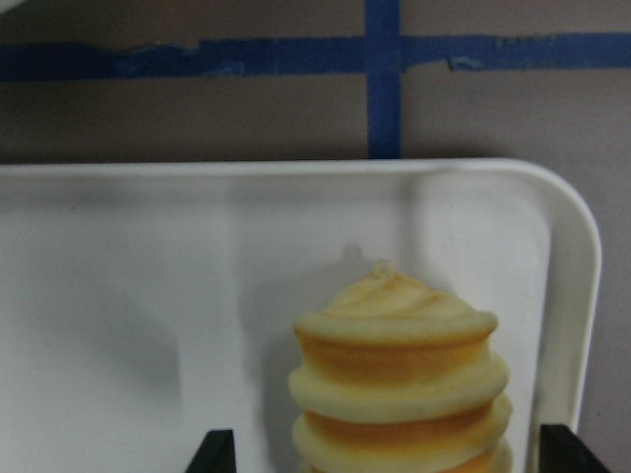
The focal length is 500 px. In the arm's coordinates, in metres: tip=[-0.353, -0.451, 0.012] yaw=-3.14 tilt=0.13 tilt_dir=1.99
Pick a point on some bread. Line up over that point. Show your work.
Bread: pixel (394, 409)
Going straight down, the gripper lands at: (383, 437)
Offset right in the picture ≈ 0.000 m
Offset up in the picture ≈ 0.026 m
Picture right, in the arm's axes = (cos(yaw), sin(yaw)) = (cos(-3.14), sin(-3.14)) = (-1.000, -0.002)
Picture up, in the arm's axes = (-sin(yaw), cos(yaw)) = (0.002, -1.000)
Move = offset right * picture right + offset up * picture up = 0.000 * (-1.000, -0.002) + 0.026 * (0.002, -1.000) = (0.000, -0.026) m
Goal = tip + move = (-0.353, -0.451) + (0.000, -0.026) = (-0.353, -0.477) m
Length of the move = sqrt(0.000^2 + (-0.026)^2) = 0.026 m
Lined up to begin with (within 0.02 m)? 0.026 >= 0.02, so no
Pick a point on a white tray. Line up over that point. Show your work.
White tray: pixel (129, 270)
Going straight down, the gripper lands at: (383, 437)
Offset right in the picture ≈ -0.077 m
Offset up in the picture ≈ 0.055 m
Picture right, in the arm's axes = (cos(yaw), sin(yaw)) = (cos(-3.14), sin(-3.14)) = (-1.000, -0.002)
Picture up, in the arm's axes = (-sin(yaw), cos(yaw)) = (0.002, -1.000)
Move = offset right * picture right + offset up * picture up = -0.077 * (-1.000, -0.002) + 0.055 * (0.002, -1.000) = (0.077, -0.055) m
Goal = tip + move = (-0.353, -0.451) + (0.077, -0.055) = (-0.276, -0.506) m
Length of the move = sqrt(0.077^2 + (-0.055)^2) = 0.095 m
Lined up to begin with (within 0.02 m)? 0.095 >= 0.02, so no
